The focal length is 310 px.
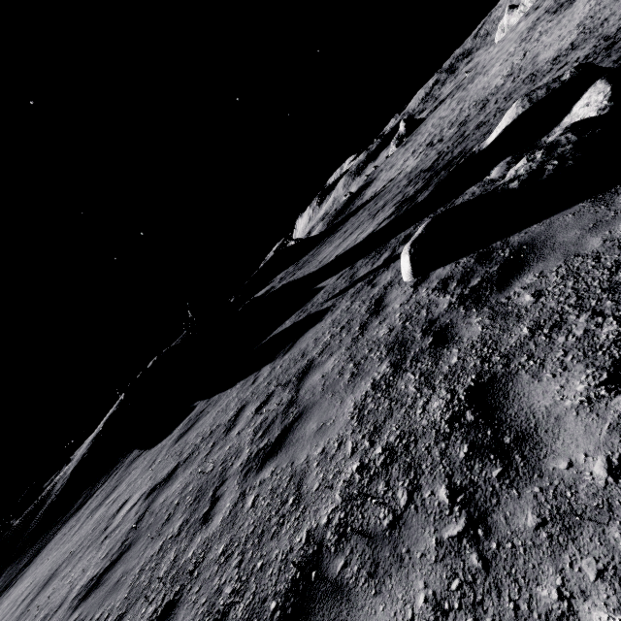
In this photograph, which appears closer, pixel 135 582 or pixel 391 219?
pixel 135 582

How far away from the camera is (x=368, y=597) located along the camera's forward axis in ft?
6.87

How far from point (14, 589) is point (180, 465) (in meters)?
8.87

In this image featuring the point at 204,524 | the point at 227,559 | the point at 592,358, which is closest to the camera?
the point at 592,358

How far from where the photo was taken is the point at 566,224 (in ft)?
13.4

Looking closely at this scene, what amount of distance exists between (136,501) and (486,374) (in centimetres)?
833

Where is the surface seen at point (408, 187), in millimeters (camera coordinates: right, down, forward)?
(7052, -8876, 22453)

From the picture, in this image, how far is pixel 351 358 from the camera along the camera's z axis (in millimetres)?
5324

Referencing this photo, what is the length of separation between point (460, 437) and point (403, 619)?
129cm

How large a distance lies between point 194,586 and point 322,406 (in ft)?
8.29

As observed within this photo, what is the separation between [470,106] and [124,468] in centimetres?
4931

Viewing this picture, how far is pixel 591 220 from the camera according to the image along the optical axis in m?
3.76

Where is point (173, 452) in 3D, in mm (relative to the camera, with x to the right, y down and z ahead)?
(-3776, 3909, 8539)

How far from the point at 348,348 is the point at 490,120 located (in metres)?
22.8

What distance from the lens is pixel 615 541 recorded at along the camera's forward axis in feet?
4.97

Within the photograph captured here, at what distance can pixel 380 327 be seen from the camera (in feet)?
18.2

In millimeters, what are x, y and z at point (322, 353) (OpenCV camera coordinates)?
(256, 911, 6551)

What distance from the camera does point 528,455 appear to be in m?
2.11

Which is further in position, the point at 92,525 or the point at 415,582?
the point at 92,525

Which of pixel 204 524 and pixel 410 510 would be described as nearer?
pixel 410 510

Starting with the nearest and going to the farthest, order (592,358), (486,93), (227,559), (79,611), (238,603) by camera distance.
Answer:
(592,358)
(238,603)
(227,559)
(79,611)
(486,93)

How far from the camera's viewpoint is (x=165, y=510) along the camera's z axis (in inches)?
227

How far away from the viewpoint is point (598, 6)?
75.4ft
